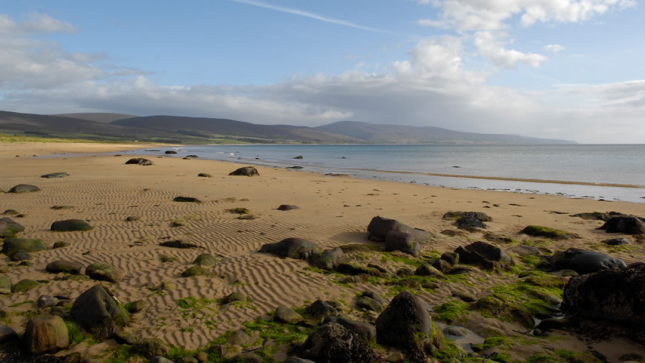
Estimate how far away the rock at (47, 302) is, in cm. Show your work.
Edge pixels: (36, 301), (59, 301)
Actual size ≈ 35.5 cm
Size in pixels = 59 - 36 = 23 px
Focal length ≈ 380 px
Depth = focal length × actual size / size in pixels = 380 × 35.5 / 23 = 586.5 cm
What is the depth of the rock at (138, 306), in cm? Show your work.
Edge pixels: (125, 308), (148, 302)
Actual size ≈ 36.5 cm
Size in pixels = √((148 - 125)² + (308 - 302)²) = 24 px
Depth = focal length × actual size / size in pixels = 380 × 36.5 / 24 = 577.9 cm
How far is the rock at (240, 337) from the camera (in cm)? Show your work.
Edge pixels: (226, 338), (250, 338)
Actual size ≈ 32.0 cm
Size in pixels = 250 - 226 = 24 px
Depth = focal length × actual size / size in pixels = 380 × 32.0 / 24 = 506.7 cm
